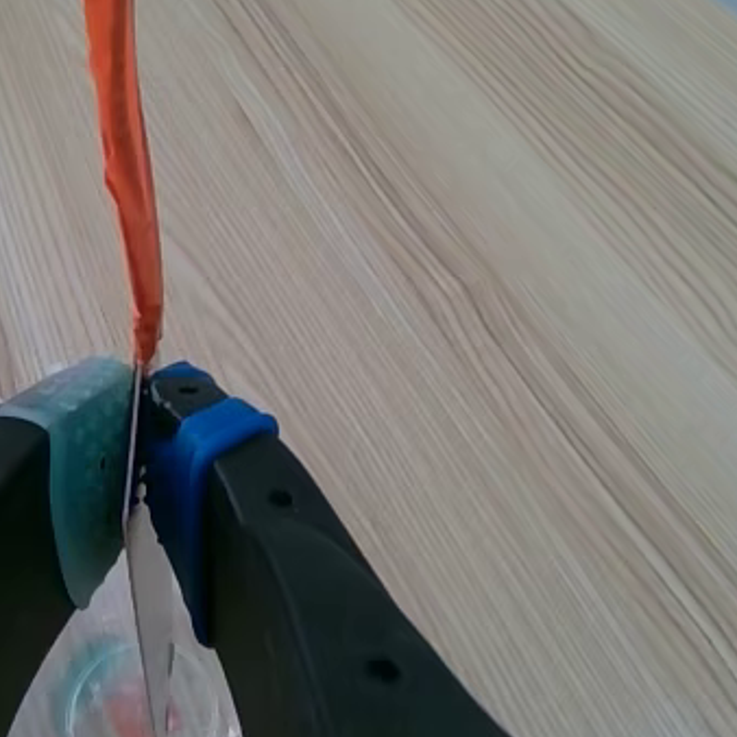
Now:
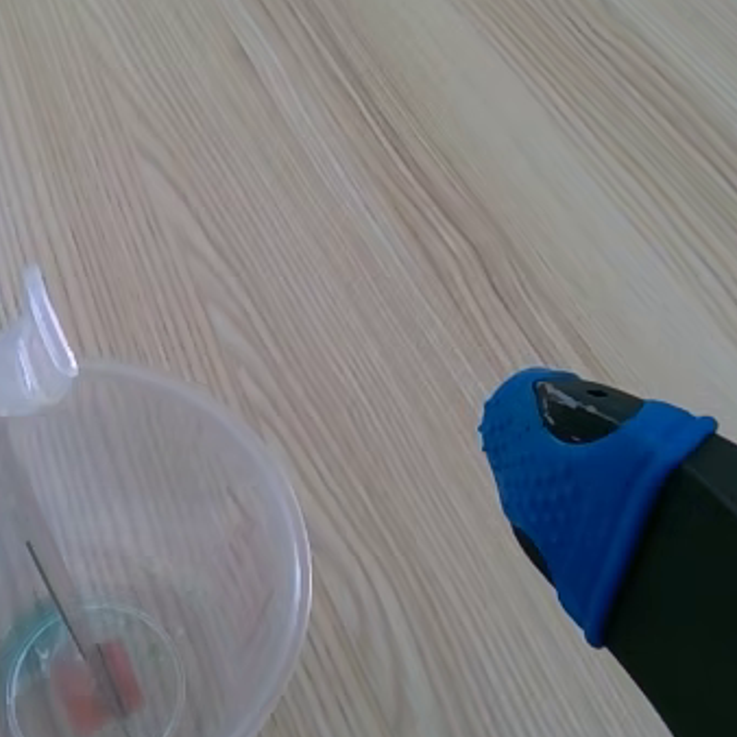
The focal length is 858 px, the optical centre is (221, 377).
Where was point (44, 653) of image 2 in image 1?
[96, 686]
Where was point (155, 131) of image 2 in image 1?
[169, 203]
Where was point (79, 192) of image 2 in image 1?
[104, 267]
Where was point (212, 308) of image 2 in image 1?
[227, 365]
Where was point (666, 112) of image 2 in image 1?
[647, 137]
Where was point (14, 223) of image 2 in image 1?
[48, 301]
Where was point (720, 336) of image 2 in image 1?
[701, 353]
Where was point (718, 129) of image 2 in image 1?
[698, 149]
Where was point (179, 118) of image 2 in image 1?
[190, 189]
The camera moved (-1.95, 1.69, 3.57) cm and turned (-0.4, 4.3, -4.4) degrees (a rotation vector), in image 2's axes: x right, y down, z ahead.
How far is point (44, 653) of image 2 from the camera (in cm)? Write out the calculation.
Same point in image 1: (96, 686)
Lens distortion: small
Without the rotation = (96, 686) rotated by (0.4, -4.3, 4.4) degrees = (6, 671)
Parallax in x = 6 − 44 = -38 px
Pixels from centre = 6 − 221 = -215 px
Depth = (focal length × move right − pixels from centre × move ahead) ÷ parallax = (858 × (-1.95) − (-215) × 3.57) ÷ (-38) = (-1673.1 − (-767.55)) ÷ (-38) = -905.55 ÷ (-38) = 23.8 cm
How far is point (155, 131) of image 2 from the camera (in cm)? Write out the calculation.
Same point in image 1: (169, 203)
Lens distortion: small
Without the rotation = (169, 203) rotated by (0.4, -4.3, 4.4) degrees = (118, 190)
Parallax in y = 190 − 131 = 59 px
Pixels from centre = 190 − 377 = -187 px
Depth = (focal length × move down − pixels from centre × move ahead) ÷ parallax = (858 × 1.69 − (-187) × 3.57) ÷ 59 = (1450.02 − (-667.59)) ÷ 59 = 2117.61 ÷ 59 = 35.9 cm
